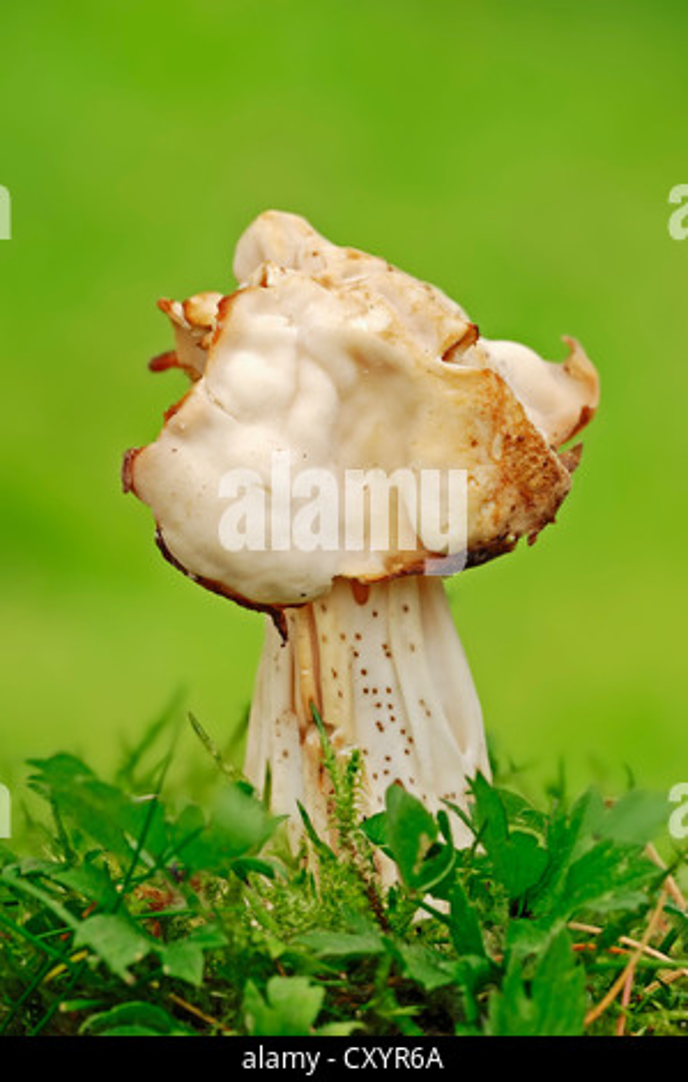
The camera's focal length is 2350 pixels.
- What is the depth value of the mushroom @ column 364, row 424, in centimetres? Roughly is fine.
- ~25 cm
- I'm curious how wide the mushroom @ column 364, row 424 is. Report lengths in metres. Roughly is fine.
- ~0.05 m
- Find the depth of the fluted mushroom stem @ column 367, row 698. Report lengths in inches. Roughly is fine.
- ~10 in
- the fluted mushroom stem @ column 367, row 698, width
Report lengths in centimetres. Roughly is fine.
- ~3 cm
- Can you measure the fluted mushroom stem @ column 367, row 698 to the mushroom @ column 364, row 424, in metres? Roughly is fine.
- ~0.03 m
